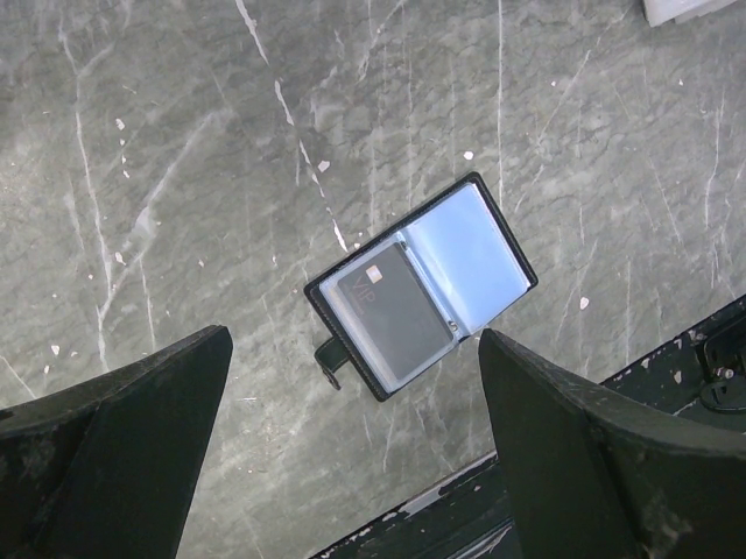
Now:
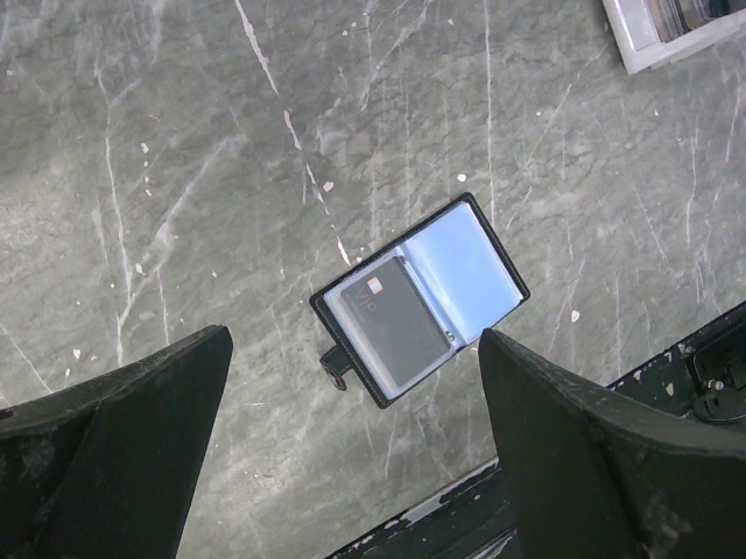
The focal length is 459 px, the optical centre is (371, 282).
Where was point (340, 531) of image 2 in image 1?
[337, 524]
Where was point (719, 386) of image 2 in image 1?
[729, 374]
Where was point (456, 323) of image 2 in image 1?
[459, 312]
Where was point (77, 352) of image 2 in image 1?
[56, 348]
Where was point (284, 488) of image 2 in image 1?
[280, 483]
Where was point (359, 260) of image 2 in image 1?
[357, 246]
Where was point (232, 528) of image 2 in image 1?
[226, 523]
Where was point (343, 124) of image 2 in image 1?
[340, 96]
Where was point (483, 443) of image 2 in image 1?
[484, 434]
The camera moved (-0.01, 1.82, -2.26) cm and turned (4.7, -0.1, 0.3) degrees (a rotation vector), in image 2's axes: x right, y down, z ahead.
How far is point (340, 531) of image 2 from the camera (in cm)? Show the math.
Match in image 1: (337, 524)
Lens distortion: small
With the camera's turn undone = (337, 524) rotated by (-4.7, 0.1, -0.3) degrees = (338, 575)
Disparity in y = 575 - 531 = 44 px
Pixels from centre = 575 - 282 = 293 px
Depth = (focal length * move down - pixels from centre * move ahead) / disparity = (459 * 1.82 - 293 * (-2.26)) / 44 = (835.38 - (-662.18)) / 44 = 1497.56 / 44 = 34.0 cm
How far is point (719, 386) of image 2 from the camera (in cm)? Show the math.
Match in image 1: (729, 374)
Lens distortion: small
With the camera's turn undone = (729, 374) rotated by (-4.7, 0.1, -0.3) degrees = (738, 412)
Disparity in y = 412 - 386 = 26 px
Pixels from centre = 412 - 282 = 130 px
Depth = (focal length * move down - pixels from centre * move ahead) / disparity = (459 * 1.82 - 130 * (-2.26)) / 26 = (835.38 - (-293.8)) / 26 = 1129.18 / 26 = 43.4 cm
